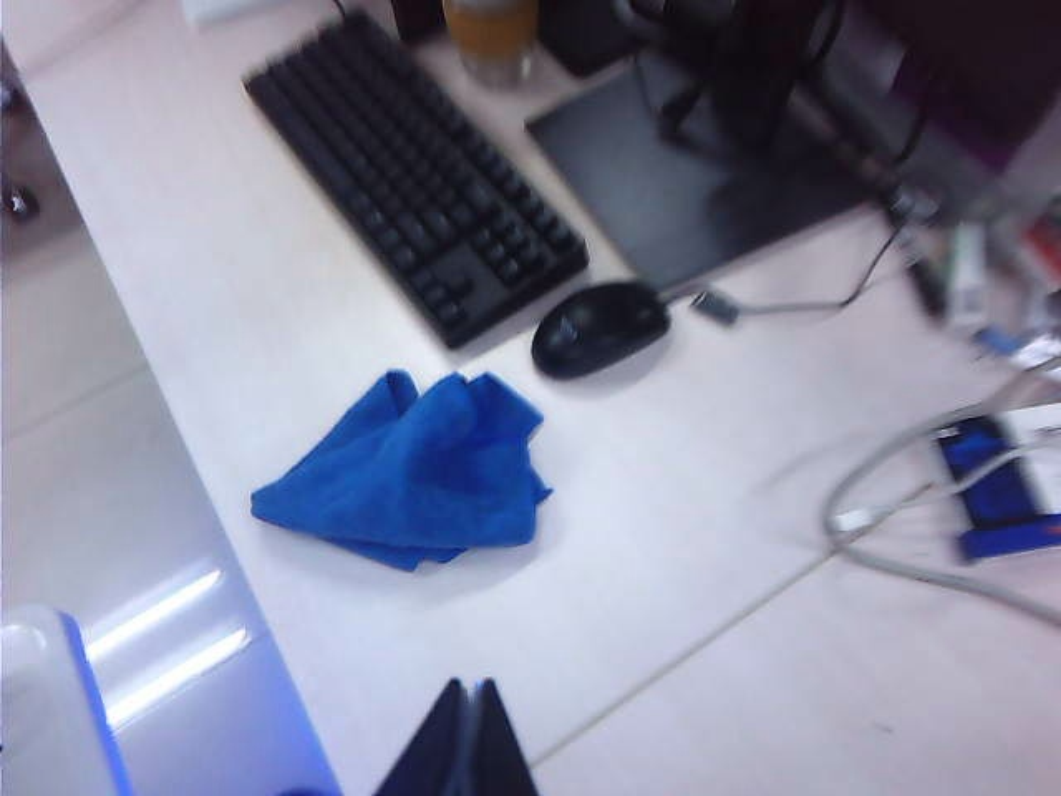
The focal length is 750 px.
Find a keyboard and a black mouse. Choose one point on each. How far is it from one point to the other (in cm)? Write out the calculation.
Keyboard: pixel (415, 176), depth ≈ 63.3 cm
Black mouse: pixel (602, 325), depth ≈ 55.9 cm
Offset across the image ≈ 20.0 cm
Depth offset = 63.3 - 55.9 = 7.4 cm
Straight-line distance = √(offset across the image² + depth offset²) = √(20.0² + 7.4²) = 21.3 cm
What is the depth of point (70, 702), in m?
0.485
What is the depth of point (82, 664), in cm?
50.7
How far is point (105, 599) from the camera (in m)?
1.312
